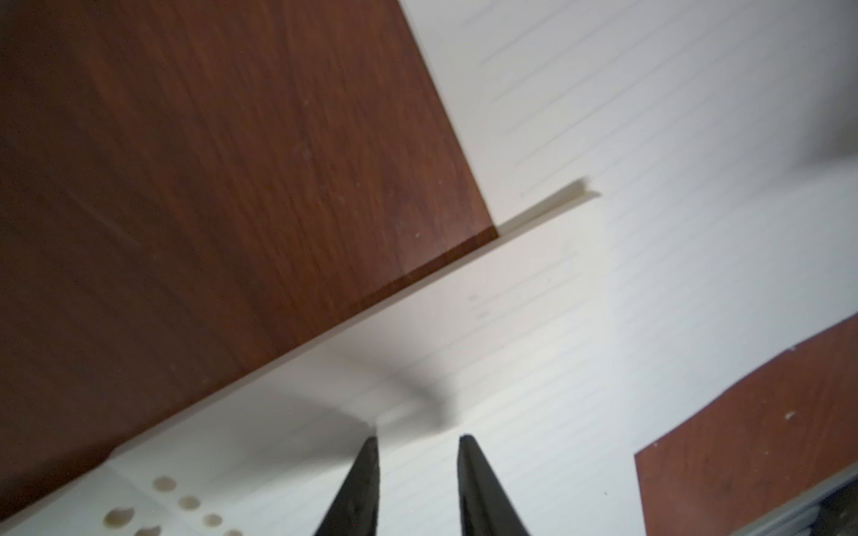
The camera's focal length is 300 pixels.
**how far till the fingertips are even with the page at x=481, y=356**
16 millimetres

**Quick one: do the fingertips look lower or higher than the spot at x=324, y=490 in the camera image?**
higher

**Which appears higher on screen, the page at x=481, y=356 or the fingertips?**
the page at x=481, y=356

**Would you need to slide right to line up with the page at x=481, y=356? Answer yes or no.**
yes

